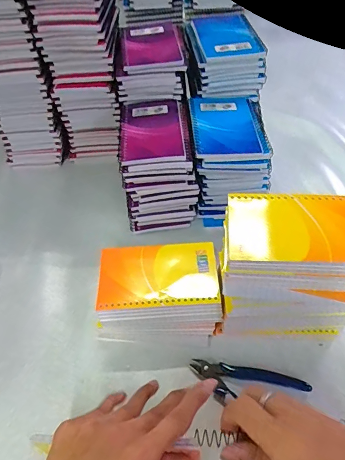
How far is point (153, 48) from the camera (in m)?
0.523
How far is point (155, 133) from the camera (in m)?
0.482
